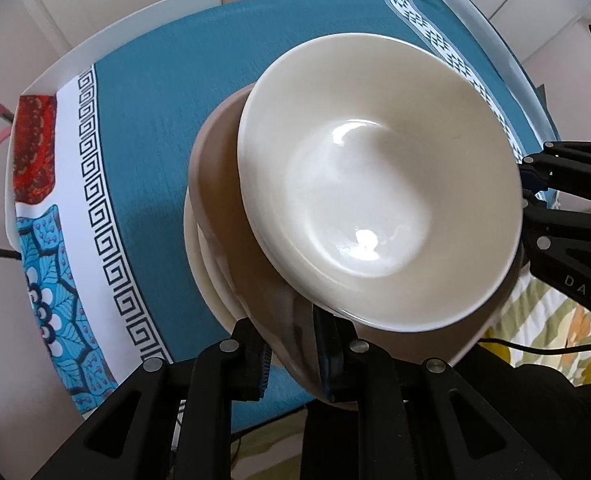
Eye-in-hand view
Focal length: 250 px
Prompt: The point at x=153, y=316 is it farther from camera than the point at x=192, y=417? (yes/no)
Response: Yes

Prompt: How much distance lies between the point at x=348, y=335 and the point at x=219, y=65, point to point? Measure in inches.
Response: Approx. 9.1 inches

Prompt: Kindly provide the distance between the point at x=255, y=67 and the point at x=335, y=25. Measure in inches.
Response: Approx. 4.5 inches

Prompt: Between the point at x=192, y=417 and the point at x=153, y=316, how far is it? Measure in inches.
Response: Approx. 5.8 inches

